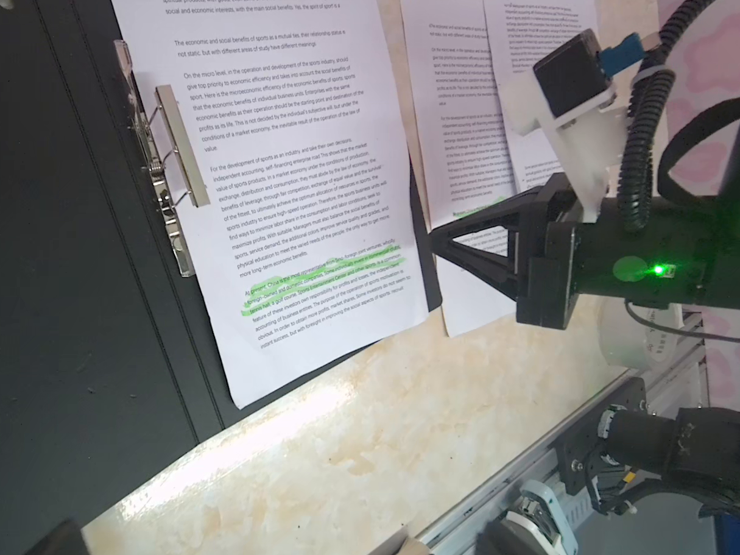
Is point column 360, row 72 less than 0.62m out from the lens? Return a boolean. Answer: True
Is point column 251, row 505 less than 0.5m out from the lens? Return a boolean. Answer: True
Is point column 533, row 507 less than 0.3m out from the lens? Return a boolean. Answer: False
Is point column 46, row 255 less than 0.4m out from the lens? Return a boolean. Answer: True
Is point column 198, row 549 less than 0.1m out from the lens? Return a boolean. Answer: False
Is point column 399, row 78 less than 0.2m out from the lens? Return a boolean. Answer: False
